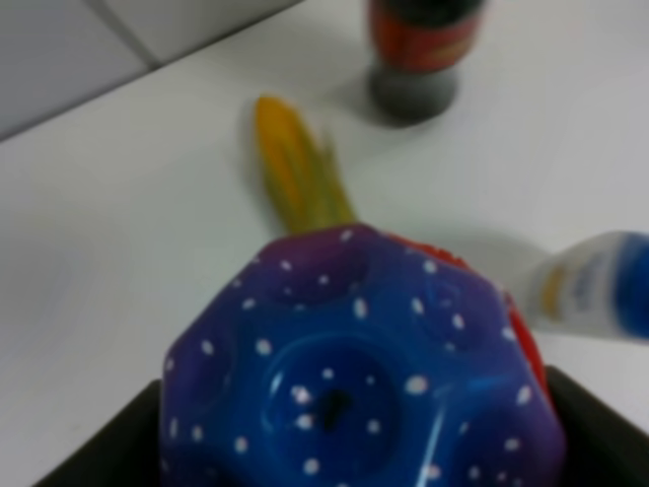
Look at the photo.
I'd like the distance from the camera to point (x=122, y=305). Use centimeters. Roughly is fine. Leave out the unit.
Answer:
42
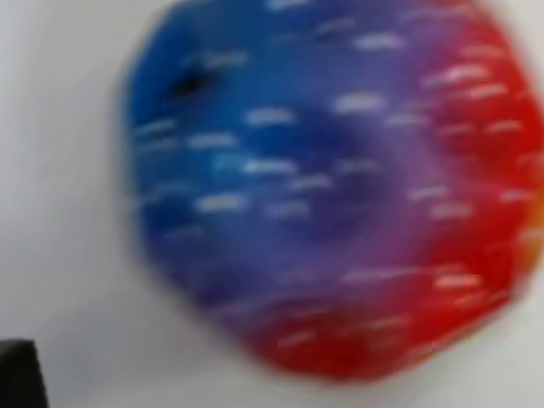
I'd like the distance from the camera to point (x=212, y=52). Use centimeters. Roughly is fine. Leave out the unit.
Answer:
14
